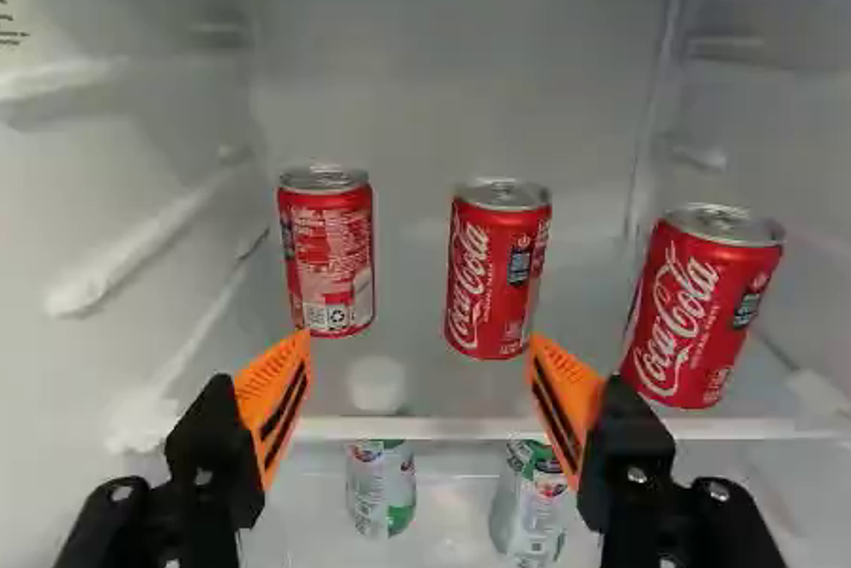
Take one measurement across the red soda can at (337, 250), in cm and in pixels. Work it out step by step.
Real span ≈ 5.4 cm
Edge pixels: (284, 252), (373, 249)
Span in pixels = √((373 - 284)² + (252 - 249)²) = 89 px
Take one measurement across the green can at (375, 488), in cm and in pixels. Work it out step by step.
Real span ≈ 5.2 cm
Edge pixels: (347, 488), (415, 488)
Span in pixels = 415 - 347 = 68 px
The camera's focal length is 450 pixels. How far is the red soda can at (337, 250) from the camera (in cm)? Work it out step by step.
Distance = focal length · real span / span in pixels = 450 · 5.4 / 89 = 27.3 cm
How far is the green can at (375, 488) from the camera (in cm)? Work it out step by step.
Distance = focal length · real span / span in pixels = 450 · 5.2 / 68 = 34.4 cm
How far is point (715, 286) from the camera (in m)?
0.21
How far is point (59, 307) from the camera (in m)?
0.19
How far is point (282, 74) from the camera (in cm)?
40.8
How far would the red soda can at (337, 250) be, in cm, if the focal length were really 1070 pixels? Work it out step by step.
Distance = focal length · real span / span in pixels = 1070 · 5.4 / 89 = 64.9 cm
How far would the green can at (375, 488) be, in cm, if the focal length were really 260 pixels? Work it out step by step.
Distance = focal length · real span / span in pixels = 260 · 5.2 / 68 = 19.9 cm
